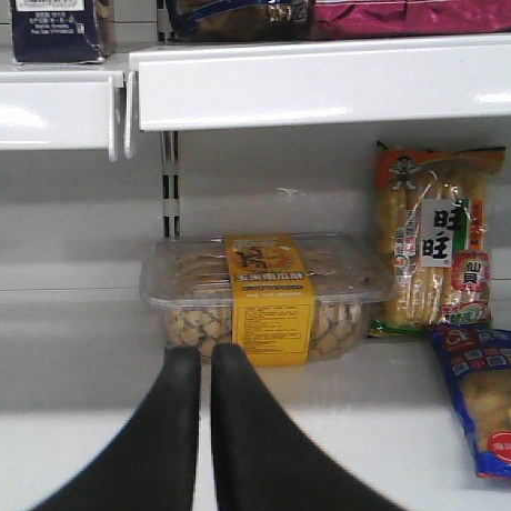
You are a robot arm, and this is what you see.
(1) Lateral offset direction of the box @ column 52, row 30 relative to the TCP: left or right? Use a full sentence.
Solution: With the gripper as reference, the box @ column 52, row 30 sits to the left.
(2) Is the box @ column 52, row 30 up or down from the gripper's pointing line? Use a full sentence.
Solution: In the gripper's own frame, the vertical direction toward the box @ column 52, row 30 is up.
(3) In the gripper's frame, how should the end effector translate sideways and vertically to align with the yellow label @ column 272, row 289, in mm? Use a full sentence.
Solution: The sideways and vertical offset from the gripper's axis to the yellow label @ column 272, row 289 is 68mm right and 144mm down.
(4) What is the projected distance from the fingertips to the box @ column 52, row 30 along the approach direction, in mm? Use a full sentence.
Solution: Depth-wise, along the approach, the box @ column 52, row 30 lies in front of the fingers by 192mm.
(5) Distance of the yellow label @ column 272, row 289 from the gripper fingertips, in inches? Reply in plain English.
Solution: Straight-line range from the fingertips to the yellow label @ column 272, row 289: 15.3in.
